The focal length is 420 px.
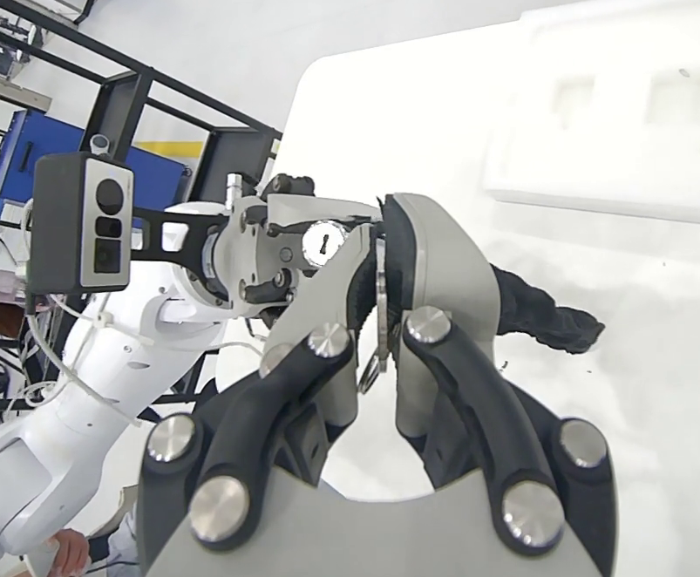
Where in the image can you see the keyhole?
[325,242]

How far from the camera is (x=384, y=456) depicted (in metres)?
0.499

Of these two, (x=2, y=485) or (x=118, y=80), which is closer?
(x=2, y=485)

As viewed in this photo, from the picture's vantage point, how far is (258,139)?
1156mm

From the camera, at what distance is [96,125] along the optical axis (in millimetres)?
1063

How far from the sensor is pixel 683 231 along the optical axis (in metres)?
0.313

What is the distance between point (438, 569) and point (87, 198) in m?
0.219

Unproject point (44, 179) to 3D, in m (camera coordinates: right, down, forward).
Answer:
(-0.149, -0.053, 0.207)

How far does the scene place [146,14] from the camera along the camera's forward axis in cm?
346.6

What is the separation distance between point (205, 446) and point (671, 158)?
0.386 meters

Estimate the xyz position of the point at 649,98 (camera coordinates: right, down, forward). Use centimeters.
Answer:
(26.0, -16.2, 31.2)

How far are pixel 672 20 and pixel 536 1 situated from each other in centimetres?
96.4

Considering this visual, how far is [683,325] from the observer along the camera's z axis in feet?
1.018

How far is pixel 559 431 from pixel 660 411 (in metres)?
0.333

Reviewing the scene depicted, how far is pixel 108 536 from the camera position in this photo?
84.0cm

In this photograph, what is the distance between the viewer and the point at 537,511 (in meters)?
0.058
